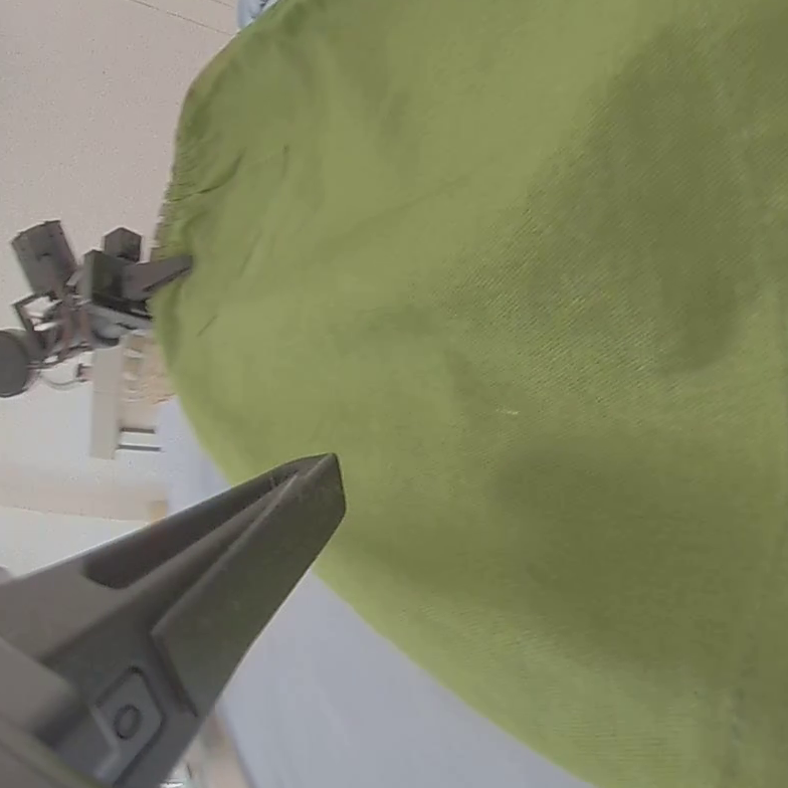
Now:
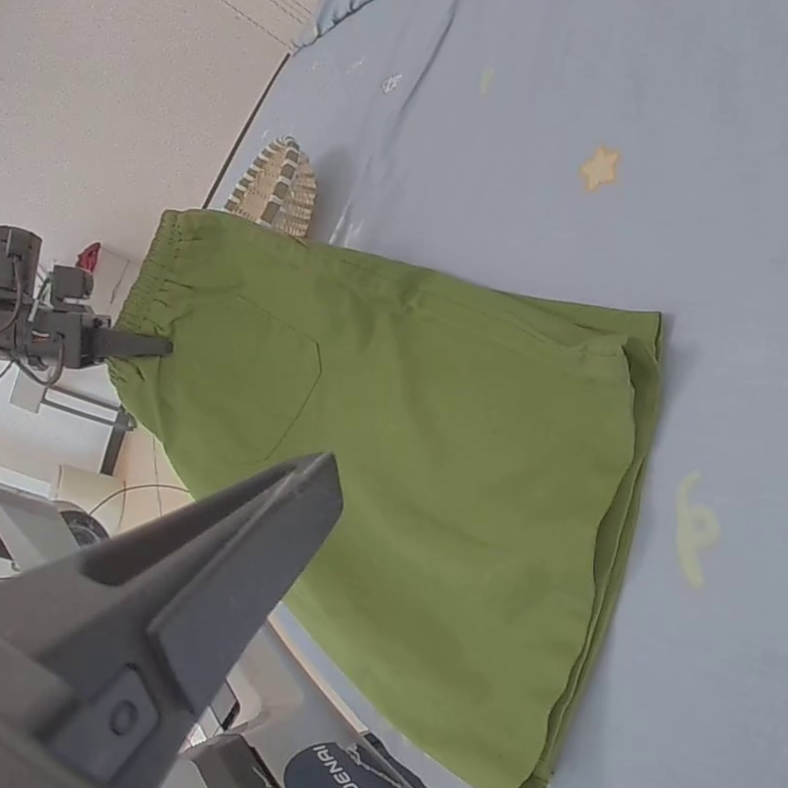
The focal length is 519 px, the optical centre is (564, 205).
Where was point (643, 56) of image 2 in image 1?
out of view
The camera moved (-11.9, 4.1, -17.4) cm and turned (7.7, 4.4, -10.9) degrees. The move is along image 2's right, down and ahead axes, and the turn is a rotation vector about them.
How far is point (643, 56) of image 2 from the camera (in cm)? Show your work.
Same point in image 1: out of view, so can't triangulate
Estimated depth ≈ 40.1 cm
